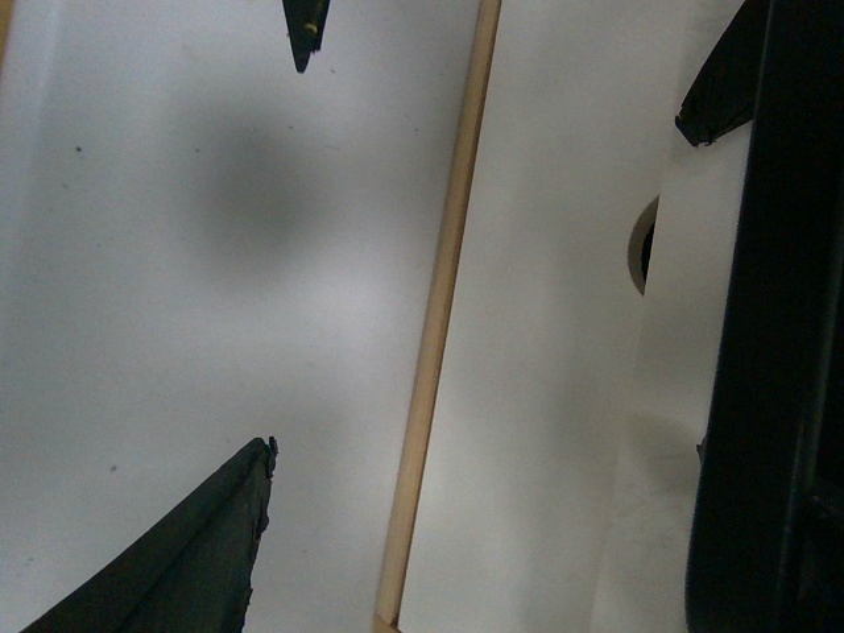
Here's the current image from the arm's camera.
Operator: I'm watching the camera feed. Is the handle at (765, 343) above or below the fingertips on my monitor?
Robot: above
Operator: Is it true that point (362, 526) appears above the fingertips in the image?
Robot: no
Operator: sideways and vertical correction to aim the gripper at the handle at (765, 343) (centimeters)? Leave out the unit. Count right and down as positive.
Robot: (+3.5, -3.5)
